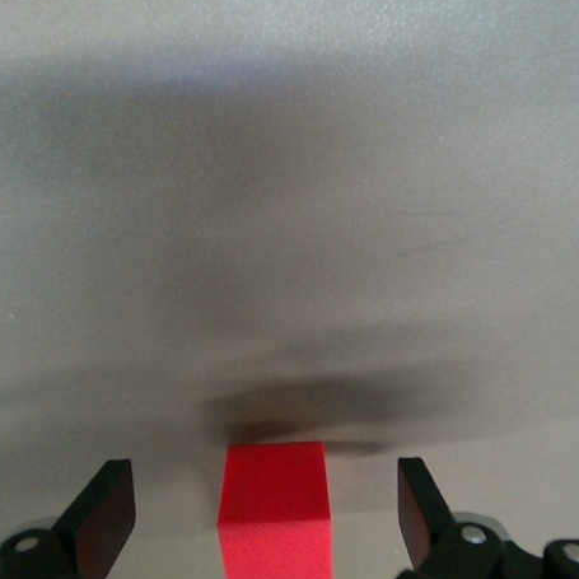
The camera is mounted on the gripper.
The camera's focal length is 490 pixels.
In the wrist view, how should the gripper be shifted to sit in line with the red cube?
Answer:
Right 0.3 centimetres / down 0.8 centimetres
